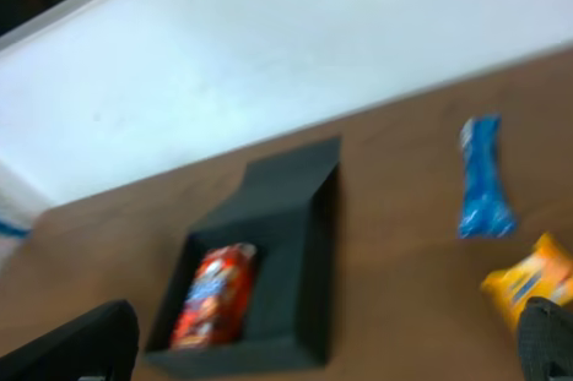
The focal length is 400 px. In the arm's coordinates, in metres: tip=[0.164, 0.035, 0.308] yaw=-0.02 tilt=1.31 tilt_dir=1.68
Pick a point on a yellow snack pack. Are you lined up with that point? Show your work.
Yellow snack pack: at (547, 276)
Going straight down, the gripper lands: below the picture
Gap right in the picture ~ 0.097 m
Gap up in the picture ~ 0.186 m
Picture right, in the arm's axes = (cos(yaw), sin(yaw)) = (cos(-0.02), sin(-0.02)) = (1.000, -0.020)
Picture up, in the arm's axes = (-sin(yaw), cos(yaw)) = (0.020, 1.000)
Move = gap right * picture right + gap up * picture up = 0.097 * (1.000, -0.020) + 0.186 * (0.020, 1.000) = (0.101, 0.184) m
Target = tip + move = (0.164, 0.035) + (0.101, 0.184) = (0.265, 0.219) m
Distance to move = sqrt(0.101**2 + 0.184**2) = 0.210 m
Lined up (within 0.02 m)? 0.210 >= 0.02, so no
